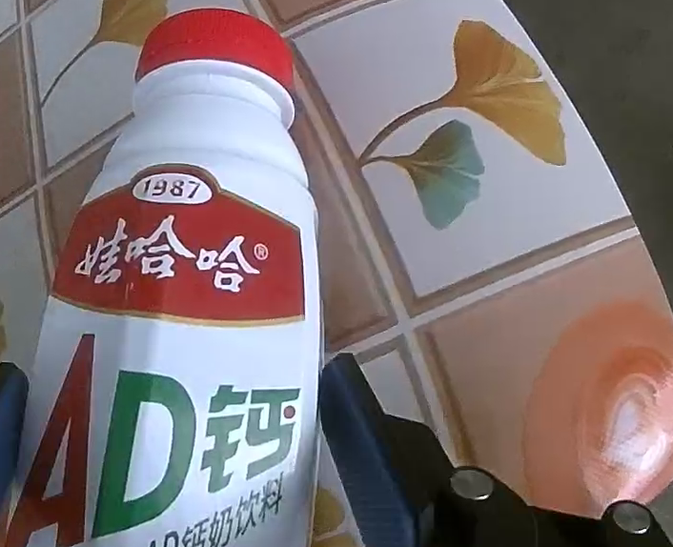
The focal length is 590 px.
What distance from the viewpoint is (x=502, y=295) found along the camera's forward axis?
5.51 inches

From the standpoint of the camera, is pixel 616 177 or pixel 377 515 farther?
pixel 616 177

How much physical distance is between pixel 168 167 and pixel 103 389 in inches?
1.73

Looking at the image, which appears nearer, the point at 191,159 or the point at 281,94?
the point at 191,159

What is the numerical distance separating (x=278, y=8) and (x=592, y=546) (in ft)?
0.562

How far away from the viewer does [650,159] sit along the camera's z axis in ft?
1.915

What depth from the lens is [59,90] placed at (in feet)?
0.661

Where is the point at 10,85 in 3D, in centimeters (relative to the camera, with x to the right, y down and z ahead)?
(-13.7, -8.2, 21.4)

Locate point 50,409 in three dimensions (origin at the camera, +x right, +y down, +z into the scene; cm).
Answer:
(-4.9, 2.5, 9.2)

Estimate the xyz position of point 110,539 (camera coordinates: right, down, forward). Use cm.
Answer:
(-3.3, 4.3, 8.2)

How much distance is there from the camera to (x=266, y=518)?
0.304 ft

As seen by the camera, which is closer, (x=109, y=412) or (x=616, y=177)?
(x=109, y=412)

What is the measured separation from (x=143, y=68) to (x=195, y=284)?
62 mm

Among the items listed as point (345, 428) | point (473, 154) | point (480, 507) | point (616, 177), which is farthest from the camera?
point (616, 177)

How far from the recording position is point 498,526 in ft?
0.250

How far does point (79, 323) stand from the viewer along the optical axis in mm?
97

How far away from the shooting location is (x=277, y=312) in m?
0.106

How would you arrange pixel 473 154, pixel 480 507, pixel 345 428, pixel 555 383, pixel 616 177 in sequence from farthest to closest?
pixel 616 177 → pixel 473 154 → pixel 555 383 → pixel 345 428 → pixel 480 507

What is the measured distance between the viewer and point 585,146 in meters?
0.159

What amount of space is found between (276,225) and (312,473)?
0.048 metres

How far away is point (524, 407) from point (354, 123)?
0.285 ft

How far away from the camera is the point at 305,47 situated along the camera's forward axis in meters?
0.170

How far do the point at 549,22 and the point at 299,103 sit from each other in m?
0.620
